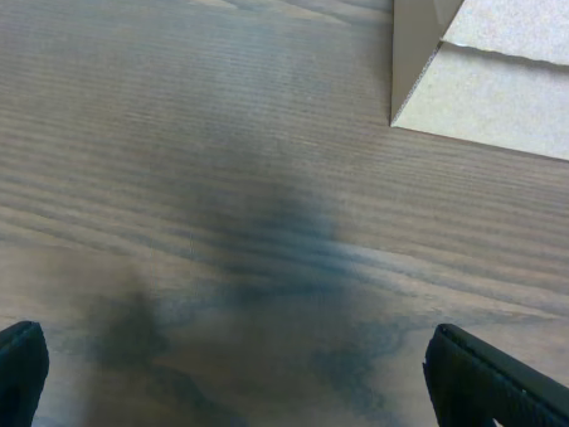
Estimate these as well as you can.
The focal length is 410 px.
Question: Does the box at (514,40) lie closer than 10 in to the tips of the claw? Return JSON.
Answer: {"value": true}

